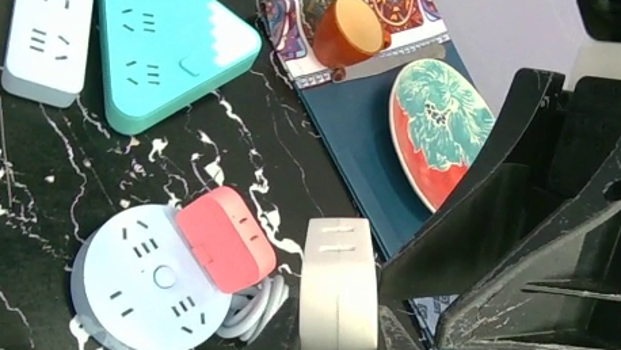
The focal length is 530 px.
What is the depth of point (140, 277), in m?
0.336
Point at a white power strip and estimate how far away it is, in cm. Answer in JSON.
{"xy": [52, 19], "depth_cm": 34.2}
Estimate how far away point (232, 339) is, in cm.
39.8
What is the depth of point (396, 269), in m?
0.212
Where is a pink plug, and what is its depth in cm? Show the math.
Pixel: (223, 234)
Opposite edges: (200, 196), (253, 284)
Span in pixels = √((253 - 200)² + (284 - 196)²) = 103 px
Physical span ≈ 6.4 cm
Distance from the camera = focal length · physical span / span in pixels = 530 · 6.4 / 103 = 32.9 cm
